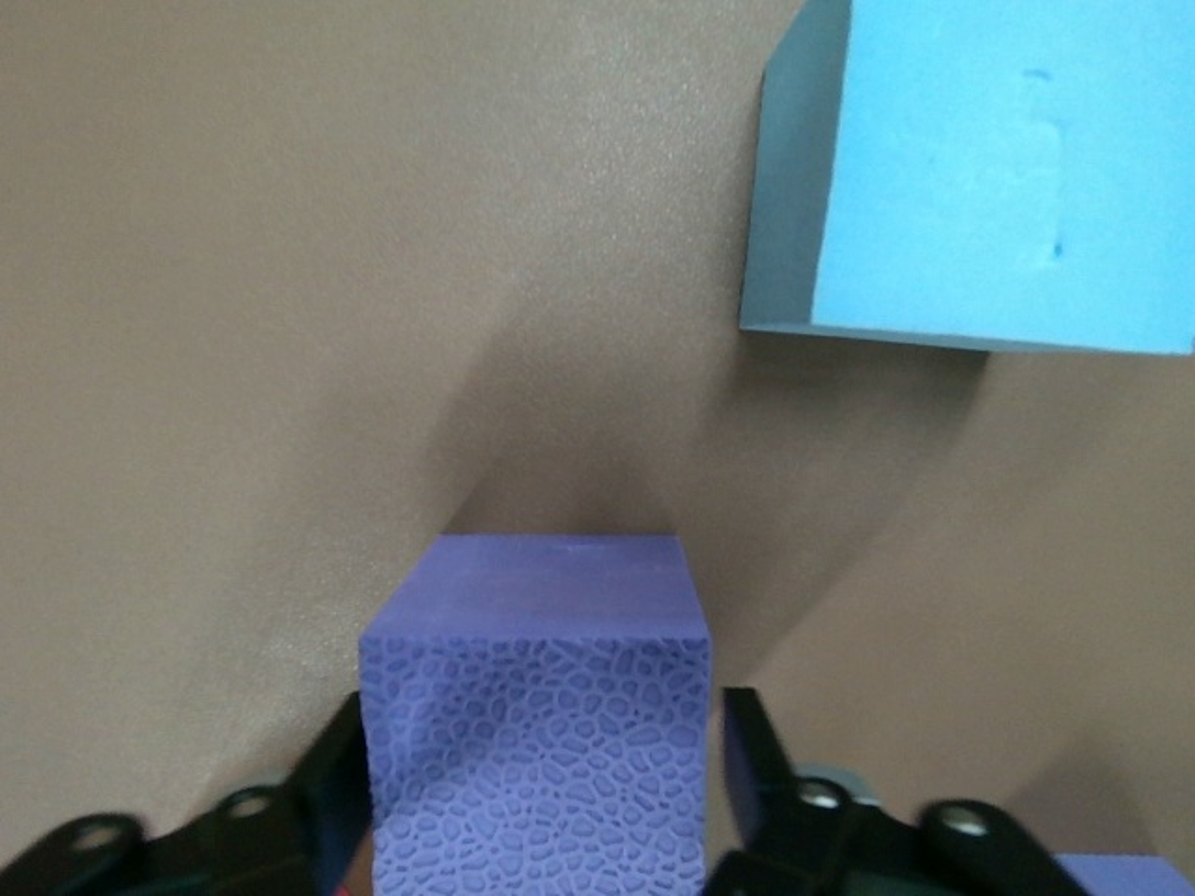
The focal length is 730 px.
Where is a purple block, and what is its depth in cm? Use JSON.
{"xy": [536, 663], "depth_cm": 11.8}
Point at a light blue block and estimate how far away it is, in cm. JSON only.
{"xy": [977, 163], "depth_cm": 10.8}
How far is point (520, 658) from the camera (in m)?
0.117
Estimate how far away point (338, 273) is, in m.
0.167
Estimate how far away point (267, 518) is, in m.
0.178
